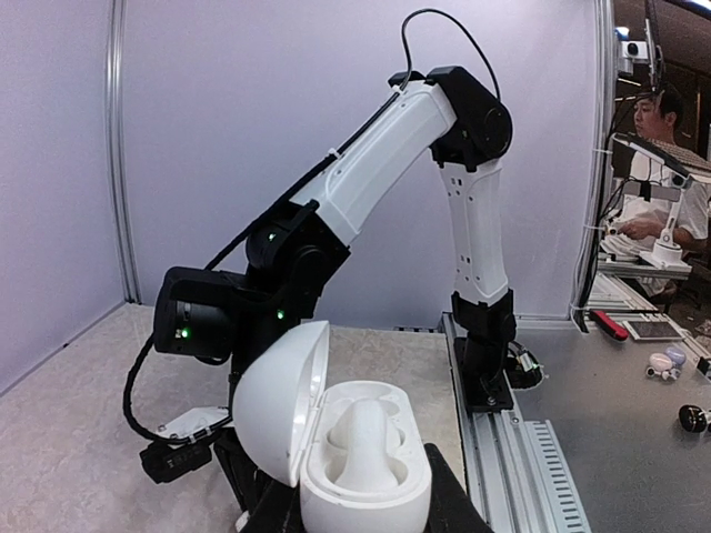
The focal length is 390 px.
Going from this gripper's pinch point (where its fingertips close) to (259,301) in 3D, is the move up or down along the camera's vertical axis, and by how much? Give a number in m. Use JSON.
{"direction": "up", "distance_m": 0.023}

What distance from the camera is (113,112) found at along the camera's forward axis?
2.350ft

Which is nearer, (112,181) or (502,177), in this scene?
(502,177)

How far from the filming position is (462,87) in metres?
0.343

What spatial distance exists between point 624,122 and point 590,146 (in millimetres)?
88

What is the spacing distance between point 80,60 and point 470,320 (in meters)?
0.889

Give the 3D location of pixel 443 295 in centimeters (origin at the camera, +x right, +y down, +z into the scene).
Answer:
(17.9, 5.9, 79.4)

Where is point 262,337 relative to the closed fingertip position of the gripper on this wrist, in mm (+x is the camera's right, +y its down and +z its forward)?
(-77, 5, 213)

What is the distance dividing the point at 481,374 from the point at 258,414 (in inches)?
21.22

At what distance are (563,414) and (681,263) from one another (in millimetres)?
980

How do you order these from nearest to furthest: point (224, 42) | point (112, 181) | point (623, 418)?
point (623, 418) < point (224, 42) < point (112, 181)

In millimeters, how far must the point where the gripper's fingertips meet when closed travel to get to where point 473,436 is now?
424

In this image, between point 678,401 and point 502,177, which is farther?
point 502,177

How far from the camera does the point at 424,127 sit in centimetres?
34.2

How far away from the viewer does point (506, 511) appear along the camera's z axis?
336 mm

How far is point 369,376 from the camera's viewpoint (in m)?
0.586

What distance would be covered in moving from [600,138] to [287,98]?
1.994ft

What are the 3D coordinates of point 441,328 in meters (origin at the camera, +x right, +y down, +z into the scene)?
(0.174, 0.125, 0.787)

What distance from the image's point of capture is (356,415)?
71mm

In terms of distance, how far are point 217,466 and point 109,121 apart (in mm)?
755

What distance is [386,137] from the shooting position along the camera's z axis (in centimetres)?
32.8

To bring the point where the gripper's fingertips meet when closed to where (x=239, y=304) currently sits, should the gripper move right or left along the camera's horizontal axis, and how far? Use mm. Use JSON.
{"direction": "left", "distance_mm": 93}

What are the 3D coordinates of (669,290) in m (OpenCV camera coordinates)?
(1.292, 0.096, 1.264)

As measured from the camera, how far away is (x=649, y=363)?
571 millimetres

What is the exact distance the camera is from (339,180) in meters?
0.319

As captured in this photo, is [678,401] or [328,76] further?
[328,76]

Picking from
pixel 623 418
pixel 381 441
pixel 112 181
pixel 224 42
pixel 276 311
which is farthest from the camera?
pixel 112 181
